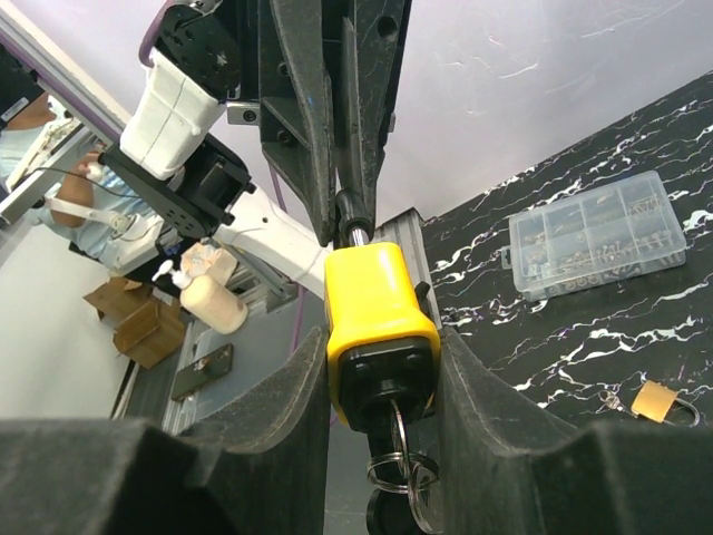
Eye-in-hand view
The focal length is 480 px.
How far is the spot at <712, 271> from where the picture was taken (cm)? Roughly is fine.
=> The depth of the spot at <712, 271> is 51 cm.
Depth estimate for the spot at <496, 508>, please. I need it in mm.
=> The spot at <496, 508> sits 64 mm from the camera.
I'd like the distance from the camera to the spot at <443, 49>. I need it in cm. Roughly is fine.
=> Looking through the camera, the spot at <443, 49> is about 71 cm away.
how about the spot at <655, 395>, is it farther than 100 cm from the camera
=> no
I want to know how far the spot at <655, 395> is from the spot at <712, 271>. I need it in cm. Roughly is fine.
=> The real-world distance between the spot at <655, 395> and the spot at <712, 271> is approximately 17 cm.
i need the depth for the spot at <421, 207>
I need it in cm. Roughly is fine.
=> The spot at <421, 207> is at a depth of 90 cm.
